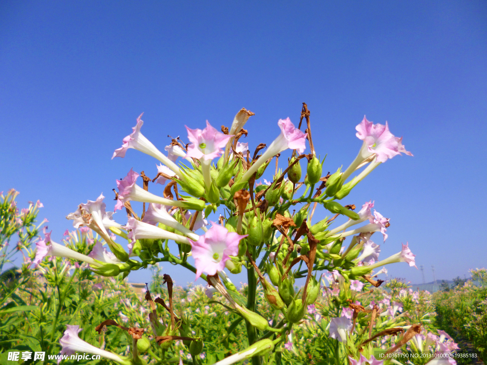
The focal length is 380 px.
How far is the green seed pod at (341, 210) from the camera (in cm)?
22.8
